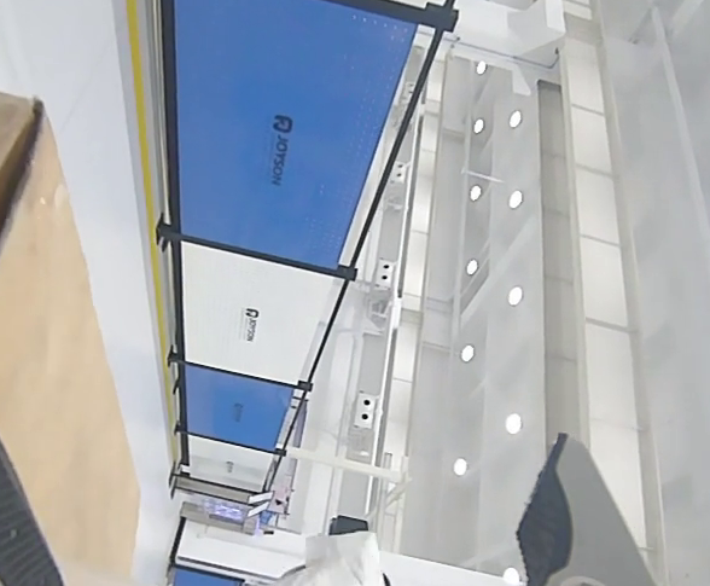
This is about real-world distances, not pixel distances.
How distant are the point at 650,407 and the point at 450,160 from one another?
15.590 feet

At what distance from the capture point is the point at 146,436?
4.107 metres

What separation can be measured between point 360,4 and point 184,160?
109.8 cm

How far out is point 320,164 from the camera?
284.0 centimetres

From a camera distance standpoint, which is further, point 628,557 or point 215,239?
point 215,239

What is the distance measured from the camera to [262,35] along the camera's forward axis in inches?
95.17

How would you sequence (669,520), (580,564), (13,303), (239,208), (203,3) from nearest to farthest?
(580,564) < (13,303) < (203,3) < (239,208) < (669,520)

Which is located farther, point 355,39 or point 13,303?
point 355,39

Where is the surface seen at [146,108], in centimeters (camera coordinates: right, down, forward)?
(-90.0, -80.0, 257.5)

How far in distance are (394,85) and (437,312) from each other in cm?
691.1

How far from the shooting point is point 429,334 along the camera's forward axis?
9079 mm

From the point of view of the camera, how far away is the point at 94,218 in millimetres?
2275

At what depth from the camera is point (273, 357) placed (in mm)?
4064

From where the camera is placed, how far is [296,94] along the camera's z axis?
259.7 cm

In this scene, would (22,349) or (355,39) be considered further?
(355,39)

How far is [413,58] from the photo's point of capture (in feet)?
8.025

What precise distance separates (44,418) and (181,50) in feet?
8.536

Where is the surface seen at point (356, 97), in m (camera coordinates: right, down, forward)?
(-0.003, -0.788, 2.577)

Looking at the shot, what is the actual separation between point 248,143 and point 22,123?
2.758 meters

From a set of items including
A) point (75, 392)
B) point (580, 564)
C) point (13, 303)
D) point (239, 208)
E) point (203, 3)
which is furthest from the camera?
point (239, 208)

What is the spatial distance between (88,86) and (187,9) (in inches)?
23.32

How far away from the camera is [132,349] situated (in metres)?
3.228

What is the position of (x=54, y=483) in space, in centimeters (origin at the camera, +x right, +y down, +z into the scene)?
(-10.6, 6.6, 18.4)
